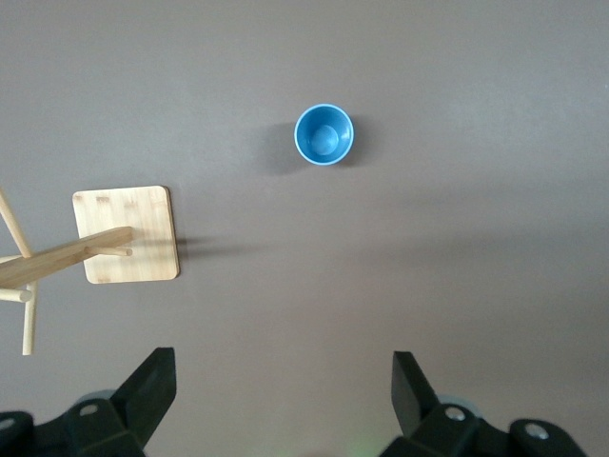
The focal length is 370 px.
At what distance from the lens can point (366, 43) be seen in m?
0.562

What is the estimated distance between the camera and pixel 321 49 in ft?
1.856

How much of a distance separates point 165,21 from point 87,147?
237mm

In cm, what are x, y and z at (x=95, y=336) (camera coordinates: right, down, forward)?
(-38.4, 18.9, 66.4)

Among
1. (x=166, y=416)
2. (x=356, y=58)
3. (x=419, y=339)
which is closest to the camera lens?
(x=356, y=58)

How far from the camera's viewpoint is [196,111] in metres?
0.587

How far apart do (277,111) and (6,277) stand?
41.0 cm

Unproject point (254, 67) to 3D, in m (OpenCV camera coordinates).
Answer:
(-0.083, -0.258, 0.573)

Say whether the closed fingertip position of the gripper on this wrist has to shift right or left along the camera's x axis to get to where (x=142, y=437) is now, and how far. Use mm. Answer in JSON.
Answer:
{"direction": "left", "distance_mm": 45}

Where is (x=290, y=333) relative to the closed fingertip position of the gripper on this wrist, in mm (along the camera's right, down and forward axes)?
(-19, 117, 489)

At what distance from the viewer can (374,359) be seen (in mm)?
658

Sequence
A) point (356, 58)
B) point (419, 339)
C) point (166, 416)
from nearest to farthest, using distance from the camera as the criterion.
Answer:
point (356, 58)
point (419, 339)
point (166, 416)

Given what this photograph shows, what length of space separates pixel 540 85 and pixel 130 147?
65.8cm

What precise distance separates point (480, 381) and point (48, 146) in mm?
848

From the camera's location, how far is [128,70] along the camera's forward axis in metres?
0.578

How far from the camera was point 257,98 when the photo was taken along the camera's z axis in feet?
1.908

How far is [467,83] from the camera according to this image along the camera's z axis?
57.0cm

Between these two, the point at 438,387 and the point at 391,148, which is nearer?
the point at 391,148

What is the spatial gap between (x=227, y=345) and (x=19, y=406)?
1.386 feet

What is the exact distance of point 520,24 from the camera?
0.552 meters

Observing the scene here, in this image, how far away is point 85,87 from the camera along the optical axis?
1.917 feet

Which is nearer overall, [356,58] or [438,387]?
[356,58]

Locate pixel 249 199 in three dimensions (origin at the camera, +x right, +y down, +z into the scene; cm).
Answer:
(-9.5, -5.5, 61.2)

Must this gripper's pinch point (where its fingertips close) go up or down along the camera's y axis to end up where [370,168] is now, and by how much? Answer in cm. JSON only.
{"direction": "up", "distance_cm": 16.5}

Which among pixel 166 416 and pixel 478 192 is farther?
pixel 166 416

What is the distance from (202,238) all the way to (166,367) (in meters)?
0.500

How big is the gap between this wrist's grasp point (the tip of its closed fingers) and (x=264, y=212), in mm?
465
